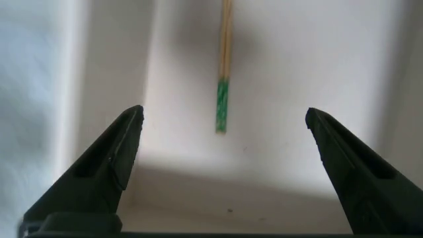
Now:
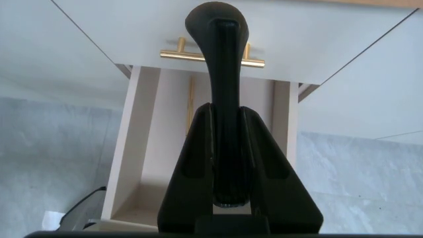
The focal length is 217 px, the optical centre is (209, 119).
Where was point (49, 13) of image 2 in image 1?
out of view
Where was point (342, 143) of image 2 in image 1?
out of view
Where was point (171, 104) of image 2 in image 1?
[188, 23]
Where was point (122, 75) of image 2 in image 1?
out of view
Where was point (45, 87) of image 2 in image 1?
out of view
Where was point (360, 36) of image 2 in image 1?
out of view
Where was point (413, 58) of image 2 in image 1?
out of view
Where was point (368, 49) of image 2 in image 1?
out of view
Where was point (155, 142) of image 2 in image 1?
[161, 96]
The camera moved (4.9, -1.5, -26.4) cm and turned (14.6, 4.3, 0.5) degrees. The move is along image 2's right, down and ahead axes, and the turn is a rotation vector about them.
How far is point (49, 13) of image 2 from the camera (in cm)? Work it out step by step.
Same point in image 1: out of view, so can't triangulate
Estimated depth ≈ 27.9 cm
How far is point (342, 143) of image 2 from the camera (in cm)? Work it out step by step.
Same point in image 1: out of view, so can't triangulate
Estimated depth ≈ 91.2 cm
